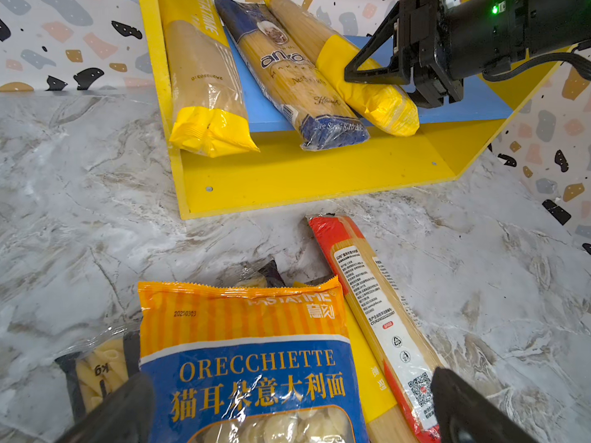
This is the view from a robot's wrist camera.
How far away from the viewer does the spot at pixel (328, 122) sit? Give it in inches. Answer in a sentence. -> The camera sees the spot at pixel (328, 122) at a depth of 10.7 inches.
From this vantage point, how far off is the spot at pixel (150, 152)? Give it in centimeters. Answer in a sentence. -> Relative to the camera, the spot at pixel (150, 152) sits at a depth of 43.6 centimeters.
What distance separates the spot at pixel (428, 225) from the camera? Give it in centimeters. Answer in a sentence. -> From the lens, the spot at pixel (428, 225) is about 47.1 centimeters away.
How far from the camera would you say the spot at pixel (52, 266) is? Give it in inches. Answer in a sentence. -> The range from the camera to the spot at pixel (52, 266) is 12.3 inches.
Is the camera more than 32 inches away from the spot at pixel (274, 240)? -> No
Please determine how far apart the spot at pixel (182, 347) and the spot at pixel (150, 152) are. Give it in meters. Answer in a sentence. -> From the spot at pixel (182, 347) to the spot at pixel (150, 152) it is 0.334 meters.
